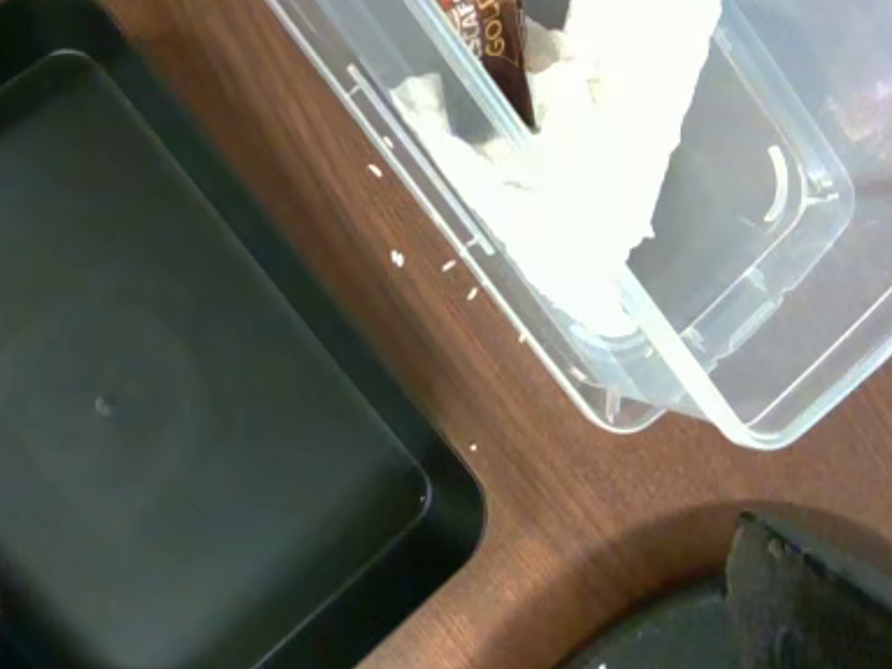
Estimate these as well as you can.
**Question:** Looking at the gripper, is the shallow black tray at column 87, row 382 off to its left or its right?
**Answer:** Left

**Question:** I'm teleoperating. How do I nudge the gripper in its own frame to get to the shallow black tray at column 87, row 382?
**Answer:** Left by 113 mm, down by 96 mm, forward by 187 mm

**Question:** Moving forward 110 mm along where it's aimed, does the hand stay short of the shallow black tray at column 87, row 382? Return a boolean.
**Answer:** True

